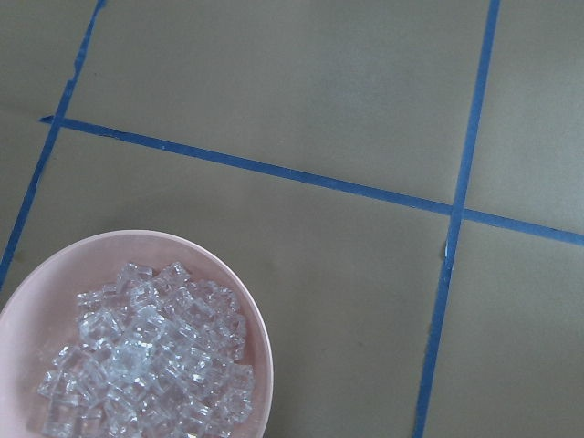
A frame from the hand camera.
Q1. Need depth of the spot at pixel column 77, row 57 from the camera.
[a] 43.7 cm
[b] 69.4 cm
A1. [a] 43.7 cm

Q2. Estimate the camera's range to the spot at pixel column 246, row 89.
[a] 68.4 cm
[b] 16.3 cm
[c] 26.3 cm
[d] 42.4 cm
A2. [d] 42.4 cm

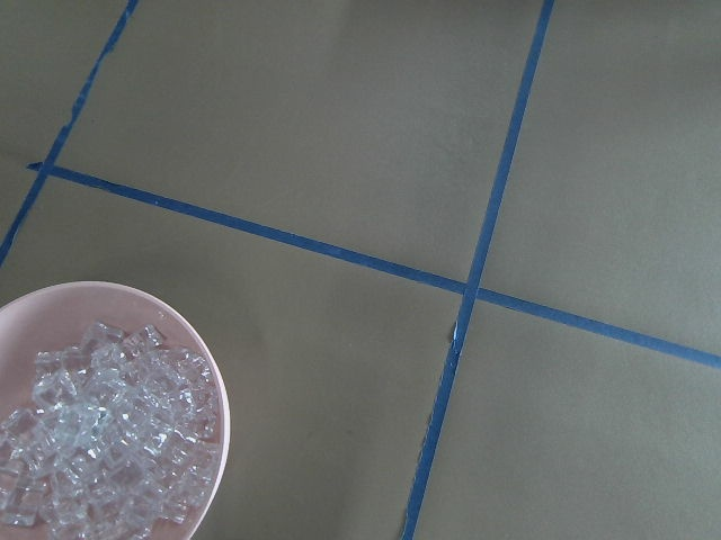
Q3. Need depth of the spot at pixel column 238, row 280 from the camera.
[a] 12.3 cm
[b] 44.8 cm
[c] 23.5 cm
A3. [b] 44.8 cm

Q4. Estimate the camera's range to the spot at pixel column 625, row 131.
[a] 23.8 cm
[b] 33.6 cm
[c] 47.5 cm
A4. [c] 47.5 cm

